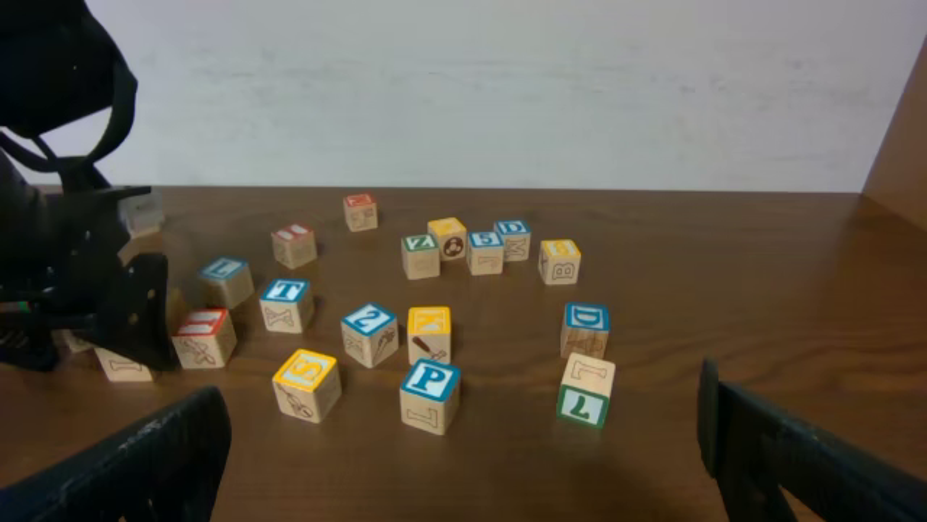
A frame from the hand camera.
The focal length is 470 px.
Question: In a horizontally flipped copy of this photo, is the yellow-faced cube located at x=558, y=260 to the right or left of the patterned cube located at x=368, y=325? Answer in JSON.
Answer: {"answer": "left"}

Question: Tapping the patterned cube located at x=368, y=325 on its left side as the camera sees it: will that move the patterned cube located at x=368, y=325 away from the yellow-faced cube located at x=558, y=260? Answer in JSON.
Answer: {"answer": "no"}

